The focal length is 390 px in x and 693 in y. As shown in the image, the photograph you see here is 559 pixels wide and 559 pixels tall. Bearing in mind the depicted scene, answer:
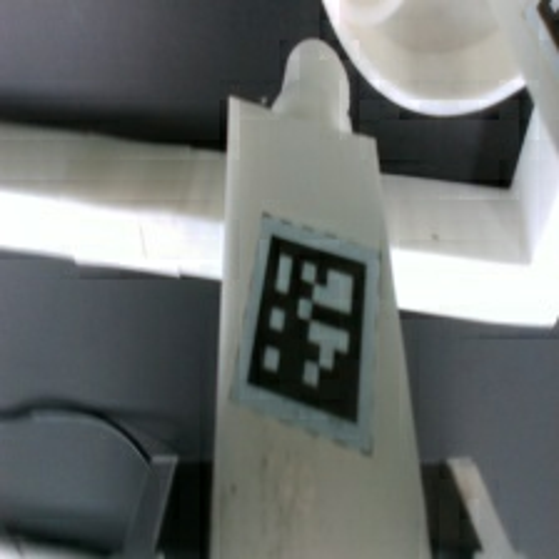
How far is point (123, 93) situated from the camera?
0.185 metres

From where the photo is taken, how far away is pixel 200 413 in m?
0.281

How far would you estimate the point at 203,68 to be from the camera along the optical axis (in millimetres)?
176

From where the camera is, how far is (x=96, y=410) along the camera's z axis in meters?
0.292

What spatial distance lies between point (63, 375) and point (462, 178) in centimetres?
26.4

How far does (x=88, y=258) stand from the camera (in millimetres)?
184

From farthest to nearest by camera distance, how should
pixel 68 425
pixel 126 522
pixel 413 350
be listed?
pixel 126 522 > pixel 68 425 > pixel 413 350

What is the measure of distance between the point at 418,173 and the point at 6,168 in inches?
7.52

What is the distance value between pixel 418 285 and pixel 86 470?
0.932 feet

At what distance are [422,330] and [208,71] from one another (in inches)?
5.64

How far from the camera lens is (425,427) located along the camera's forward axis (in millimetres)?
263

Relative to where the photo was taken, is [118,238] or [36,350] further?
[36,350]

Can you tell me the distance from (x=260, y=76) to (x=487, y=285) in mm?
111

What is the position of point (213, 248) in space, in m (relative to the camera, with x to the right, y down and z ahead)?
(-0.031, -0.007, 0.174)

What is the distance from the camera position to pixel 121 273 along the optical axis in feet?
0.763

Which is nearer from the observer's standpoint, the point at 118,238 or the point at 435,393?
the point at 118,238

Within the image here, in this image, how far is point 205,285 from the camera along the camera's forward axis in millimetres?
230

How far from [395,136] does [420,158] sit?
14 millimetres

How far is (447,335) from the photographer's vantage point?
0.228 meters

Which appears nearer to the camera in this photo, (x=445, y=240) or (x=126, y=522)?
(x=445, y=240)

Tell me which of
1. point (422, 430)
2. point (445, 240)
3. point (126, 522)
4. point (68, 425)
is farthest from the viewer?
point (126, 522)

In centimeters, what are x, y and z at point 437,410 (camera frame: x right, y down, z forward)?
(9.9, 4.9, 25.5)

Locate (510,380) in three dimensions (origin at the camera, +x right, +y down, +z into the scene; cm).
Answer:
(13.6, 3.6, 23.7)
